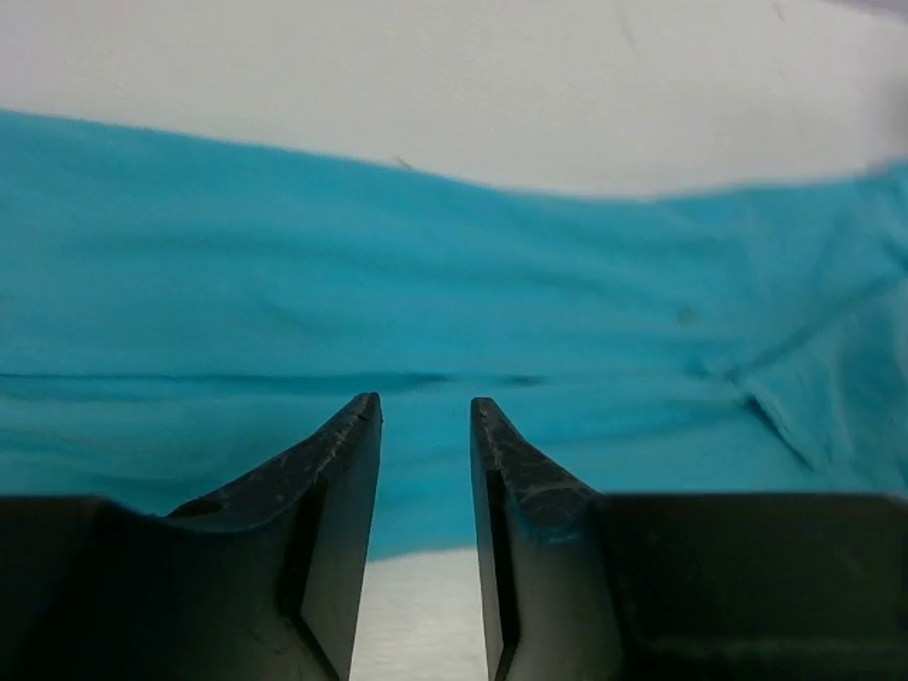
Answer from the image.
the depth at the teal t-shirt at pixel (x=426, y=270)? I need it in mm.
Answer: 260
